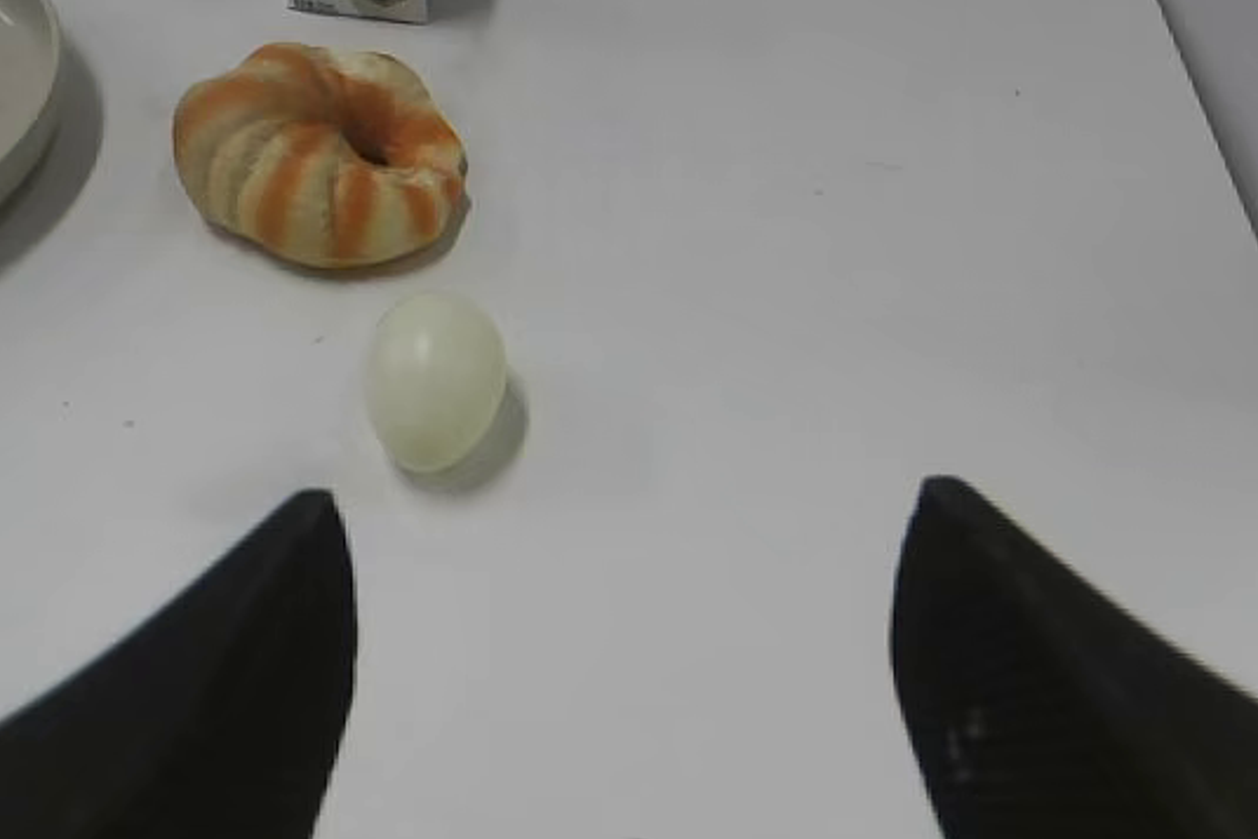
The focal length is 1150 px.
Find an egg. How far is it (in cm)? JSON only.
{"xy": [438, 370], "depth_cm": 35.1}
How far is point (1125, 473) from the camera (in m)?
0.40
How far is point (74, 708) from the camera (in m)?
0.08
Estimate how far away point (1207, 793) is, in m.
0.07
